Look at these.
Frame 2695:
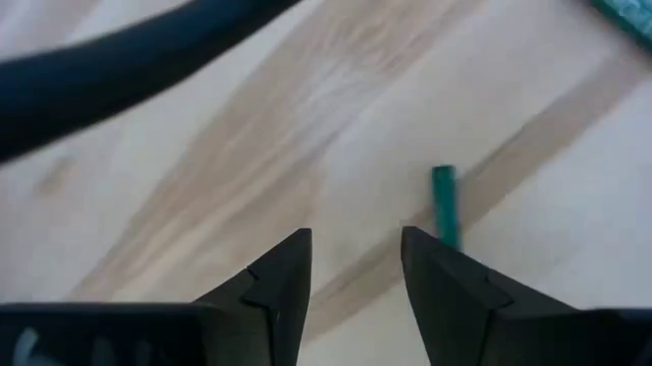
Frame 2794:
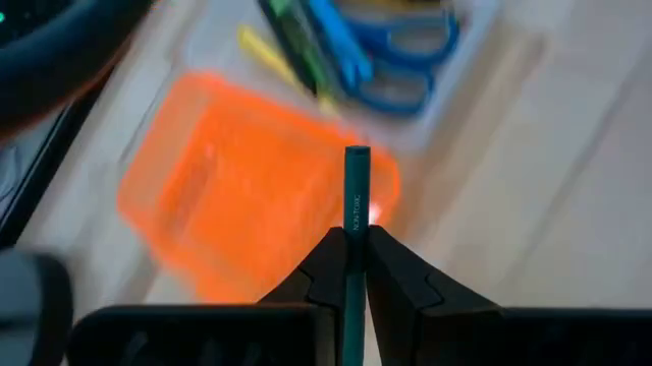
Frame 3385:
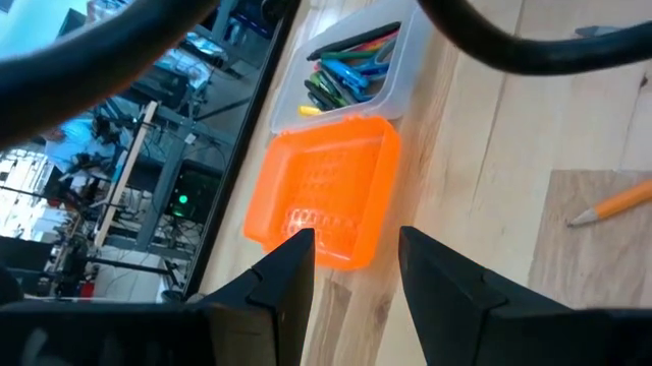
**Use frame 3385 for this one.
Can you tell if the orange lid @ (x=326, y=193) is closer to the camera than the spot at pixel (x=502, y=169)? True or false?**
False.

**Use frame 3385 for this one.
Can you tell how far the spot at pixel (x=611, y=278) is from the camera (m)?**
I'd say 0.155 m.

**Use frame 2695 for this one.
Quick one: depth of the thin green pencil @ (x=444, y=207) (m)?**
I'd estimate 0.123 m.

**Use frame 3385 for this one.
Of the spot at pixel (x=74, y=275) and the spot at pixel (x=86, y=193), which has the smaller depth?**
Closer: the spot at pixel (x=74, y=275)

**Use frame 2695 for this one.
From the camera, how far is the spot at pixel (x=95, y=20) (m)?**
Close to 0.166 m.

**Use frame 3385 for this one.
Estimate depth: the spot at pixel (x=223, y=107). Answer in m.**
I'd say 3.712 m.

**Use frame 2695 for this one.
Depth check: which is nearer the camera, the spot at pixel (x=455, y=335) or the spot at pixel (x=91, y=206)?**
Looks like the spot at pixel (x=455, y=335).

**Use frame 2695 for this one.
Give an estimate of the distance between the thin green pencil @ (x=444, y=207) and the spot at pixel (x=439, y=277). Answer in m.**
roughly 0.051 m

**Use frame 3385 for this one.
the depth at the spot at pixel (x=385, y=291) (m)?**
0.256 m or so.

